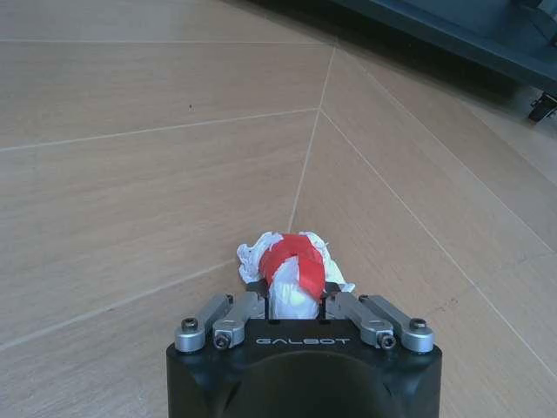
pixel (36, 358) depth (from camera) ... 17 cm
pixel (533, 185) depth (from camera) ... 43 cm
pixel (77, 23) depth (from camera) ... 35 cm
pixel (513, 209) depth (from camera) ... 38 cm
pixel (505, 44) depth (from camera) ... 48 cm
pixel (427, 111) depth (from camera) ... 47 cm
